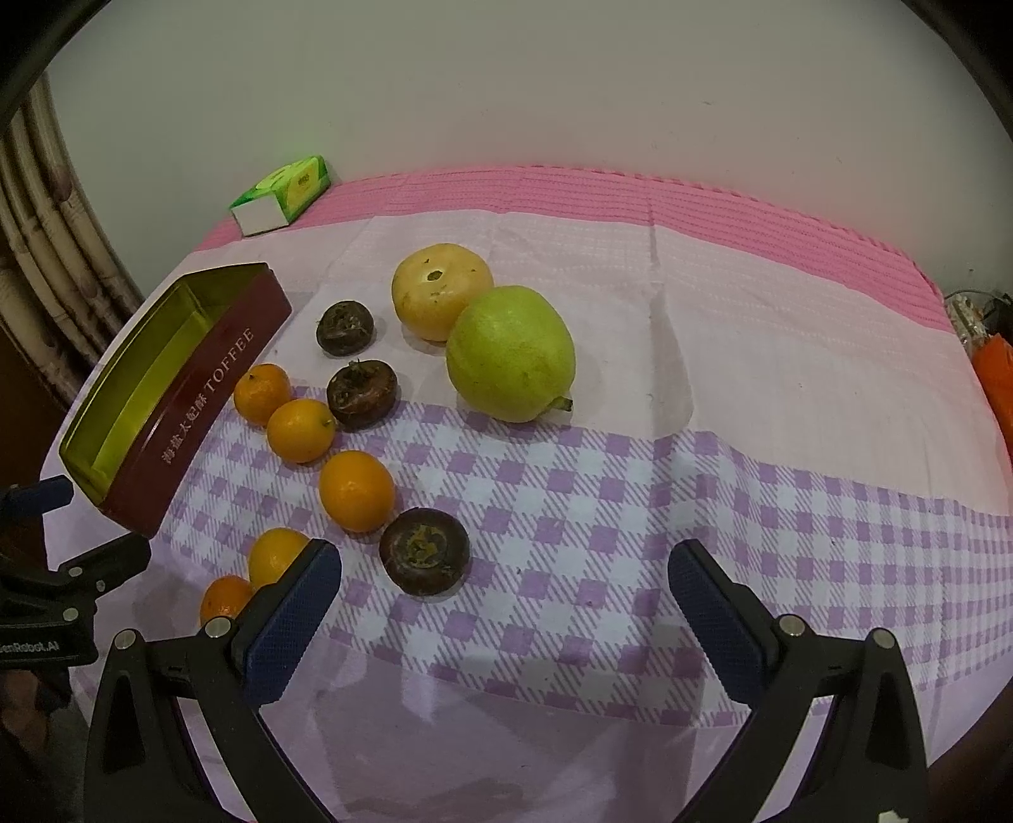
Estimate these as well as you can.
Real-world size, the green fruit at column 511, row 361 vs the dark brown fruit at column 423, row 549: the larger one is the green fruit.
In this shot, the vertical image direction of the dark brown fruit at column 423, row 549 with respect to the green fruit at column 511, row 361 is down.
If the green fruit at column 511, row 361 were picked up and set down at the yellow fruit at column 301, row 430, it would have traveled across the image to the left.
